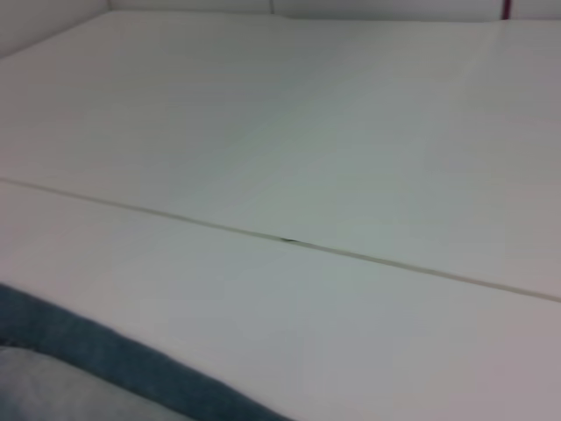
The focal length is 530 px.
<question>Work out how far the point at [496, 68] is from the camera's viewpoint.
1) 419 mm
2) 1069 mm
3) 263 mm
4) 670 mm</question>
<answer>4</answer>
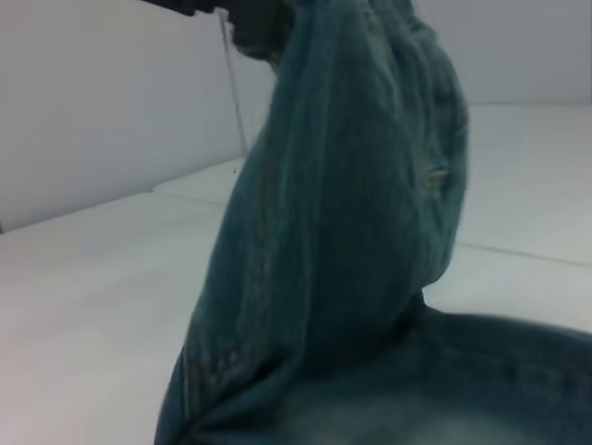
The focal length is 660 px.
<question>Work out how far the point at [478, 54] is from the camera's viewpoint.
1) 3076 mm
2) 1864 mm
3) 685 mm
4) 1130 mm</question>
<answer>4</answer>
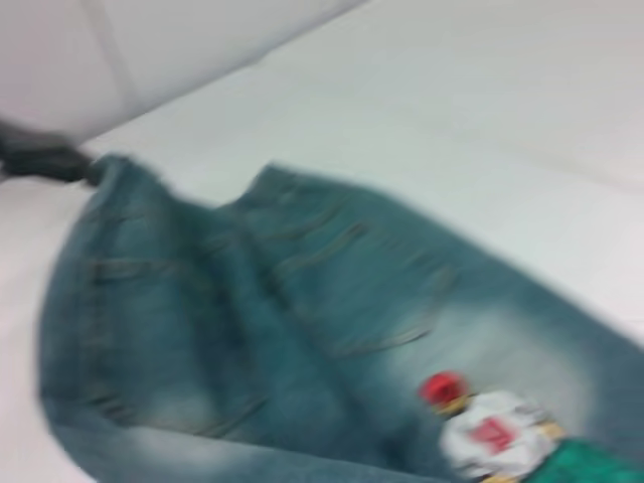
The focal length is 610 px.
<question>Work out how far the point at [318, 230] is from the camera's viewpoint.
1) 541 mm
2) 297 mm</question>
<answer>1</answer>
